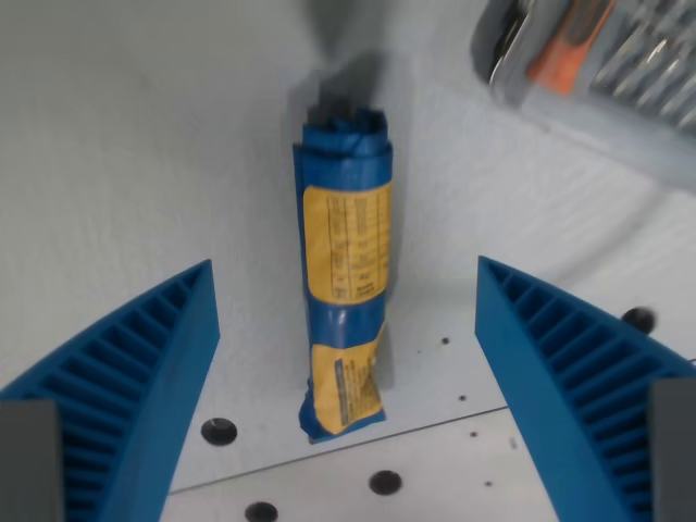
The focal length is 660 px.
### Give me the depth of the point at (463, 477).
about 35.8 centimeters

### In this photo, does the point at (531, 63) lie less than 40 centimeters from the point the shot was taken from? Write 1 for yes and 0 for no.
1

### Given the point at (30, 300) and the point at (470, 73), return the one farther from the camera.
the point at (30, 300)

